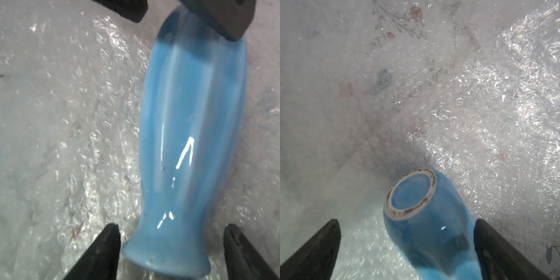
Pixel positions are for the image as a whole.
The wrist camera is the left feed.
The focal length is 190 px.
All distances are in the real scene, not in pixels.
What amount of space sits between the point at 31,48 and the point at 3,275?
0.192 metres

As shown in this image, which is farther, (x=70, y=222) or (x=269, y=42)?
(x=269, y=42)

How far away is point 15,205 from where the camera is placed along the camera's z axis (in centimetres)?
14.5

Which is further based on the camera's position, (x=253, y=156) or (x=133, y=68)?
(x=133, y=68)

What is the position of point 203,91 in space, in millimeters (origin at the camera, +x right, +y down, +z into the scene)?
(28, -20, 79)

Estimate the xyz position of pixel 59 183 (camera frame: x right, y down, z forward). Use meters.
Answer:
(-0.053, 0.027, 0.143)

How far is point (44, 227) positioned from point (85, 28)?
0.185m

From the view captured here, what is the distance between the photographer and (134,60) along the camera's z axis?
17.8 cm

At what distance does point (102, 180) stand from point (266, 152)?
4.36 inches

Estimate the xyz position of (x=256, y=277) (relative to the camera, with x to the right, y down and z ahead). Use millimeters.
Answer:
(39, 42, 60)

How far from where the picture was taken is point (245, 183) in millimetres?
111

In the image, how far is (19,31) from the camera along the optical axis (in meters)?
0.240

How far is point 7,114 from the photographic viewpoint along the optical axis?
0.184m

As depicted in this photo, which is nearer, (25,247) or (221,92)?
(221,92)

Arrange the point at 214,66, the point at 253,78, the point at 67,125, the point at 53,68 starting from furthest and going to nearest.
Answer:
the point at 53,68, the point at 67,125, the point at 253,78, the point at 214,66

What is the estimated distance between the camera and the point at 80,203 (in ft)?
0.438

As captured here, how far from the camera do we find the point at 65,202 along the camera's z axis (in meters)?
0.136

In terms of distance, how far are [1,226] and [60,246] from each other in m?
0.045

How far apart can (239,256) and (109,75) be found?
15.8 centimetres

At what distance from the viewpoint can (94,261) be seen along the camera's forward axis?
7.6cm

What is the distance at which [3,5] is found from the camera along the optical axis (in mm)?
277

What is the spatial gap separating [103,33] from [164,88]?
0.153 meters

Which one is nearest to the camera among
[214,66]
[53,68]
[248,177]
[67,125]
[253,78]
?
[214,66]
